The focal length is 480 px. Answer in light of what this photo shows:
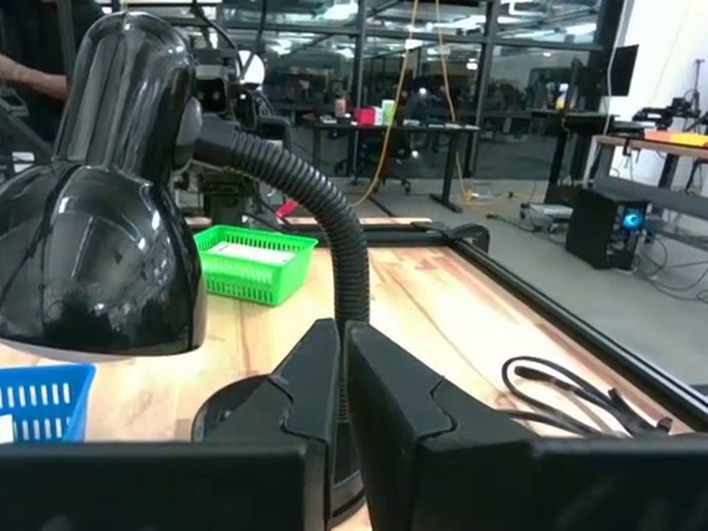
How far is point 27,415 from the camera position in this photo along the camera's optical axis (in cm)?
30.1

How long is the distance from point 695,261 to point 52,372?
3.832 metres

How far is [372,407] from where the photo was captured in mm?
83

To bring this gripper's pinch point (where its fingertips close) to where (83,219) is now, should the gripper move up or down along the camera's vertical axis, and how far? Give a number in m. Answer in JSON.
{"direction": "up", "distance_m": 0.040}

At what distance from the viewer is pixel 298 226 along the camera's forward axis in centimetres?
80.5

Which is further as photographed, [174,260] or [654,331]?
[654,331]

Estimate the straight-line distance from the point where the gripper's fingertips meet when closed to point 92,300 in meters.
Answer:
0.156

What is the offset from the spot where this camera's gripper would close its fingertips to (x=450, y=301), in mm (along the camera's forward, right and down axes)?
(497, 118, 27)

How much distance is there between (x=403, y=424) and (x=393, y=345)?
0.025 meters

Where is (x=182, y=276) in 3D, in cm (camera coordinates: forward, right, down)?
(24.1, -8.9, 0.6)

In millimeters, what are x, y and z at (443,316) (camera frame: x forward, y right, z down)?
(564, 100, 58)

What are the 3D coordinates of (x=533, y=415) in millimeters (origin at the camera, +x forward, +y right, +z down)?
(400, 142, 120)

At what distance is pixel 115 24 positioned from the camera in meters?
0.234

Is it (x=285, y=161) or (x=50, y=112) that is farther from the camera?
(x=50, y=112)

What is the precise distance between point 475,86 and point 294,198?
4.892 meters

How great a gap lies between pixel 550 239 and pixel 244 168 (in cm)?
389.9

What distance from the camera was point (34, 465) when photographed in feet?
0.105

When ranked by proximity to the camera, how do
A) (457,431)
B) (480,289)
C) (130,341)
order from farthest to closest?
(480,289) > (130,341) > (457,431)

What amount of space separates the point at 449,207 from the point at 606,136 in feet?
4.494

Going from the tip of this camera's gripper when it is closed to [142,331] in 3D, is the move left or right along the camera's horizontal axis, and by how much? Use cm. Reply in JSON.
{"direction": "left", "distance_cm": 10.1}

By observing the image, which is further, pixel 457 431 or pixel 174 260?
pixel 174 260

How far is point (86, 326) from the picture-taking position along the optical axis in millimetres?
207

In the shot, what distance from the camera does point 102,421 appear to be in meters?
0.350

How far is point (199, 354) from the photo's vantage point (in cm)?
45.2

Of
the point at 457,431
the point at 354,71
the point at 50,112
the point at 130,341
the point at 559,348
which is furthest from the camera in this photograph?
the point at 354,71

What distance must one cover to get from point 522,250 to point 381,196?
1498 mm

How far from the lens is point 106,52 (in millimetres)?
232
